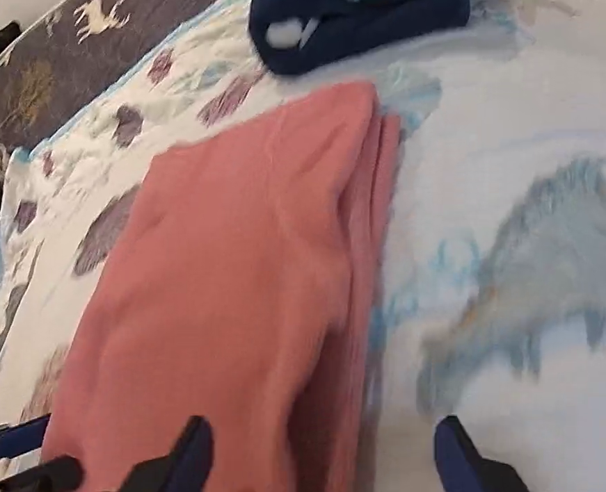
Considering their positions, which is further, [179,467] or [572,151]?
[572,151]

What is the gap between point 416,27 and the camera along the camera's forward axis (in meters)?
0.316

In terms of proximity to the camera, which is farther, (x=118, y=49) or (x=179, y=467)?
(x=118, y=49)

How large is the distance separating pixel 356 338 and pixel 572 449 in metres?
0.082

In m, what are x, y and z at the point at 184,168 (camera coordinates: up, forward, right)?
(0.058, 0.302, -0.086)

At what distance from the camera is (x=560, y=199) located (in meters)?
0.155

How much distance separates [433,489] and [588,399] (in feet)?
0.181

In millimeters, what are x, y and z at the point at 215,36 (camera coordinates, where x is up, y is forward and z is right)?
(426, 775, -176)

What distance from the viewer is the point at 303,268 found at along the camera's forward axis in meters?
0.170

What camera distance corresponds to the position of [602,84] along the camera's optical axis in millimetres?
206

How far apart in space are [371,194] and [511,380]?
0.353ft

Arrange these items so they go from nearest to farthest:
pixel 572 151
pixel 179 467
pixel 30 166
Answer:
pixel 179 467
pixel 572 151
pixel 30 166

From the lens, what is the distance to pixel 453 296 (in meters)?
0.146

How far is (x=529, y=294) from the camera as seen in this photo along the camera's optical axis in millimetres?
133

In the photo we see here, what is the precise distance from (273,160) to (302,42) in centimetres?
16.5

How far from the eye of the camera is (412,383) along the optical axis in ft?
0.434

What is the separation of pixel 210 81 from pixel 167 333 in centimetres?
66.9

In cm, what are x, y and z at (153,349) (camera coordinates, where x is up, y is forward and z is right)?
(-4.7, 19.0, -7.2)

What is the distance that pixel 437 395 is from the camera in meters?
0.125

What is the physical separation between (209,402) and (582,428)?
0.434 ft

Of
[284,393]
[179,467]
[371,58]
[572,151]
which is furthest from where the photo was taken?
[371,58]

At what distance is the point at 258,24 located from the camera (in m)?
0.334
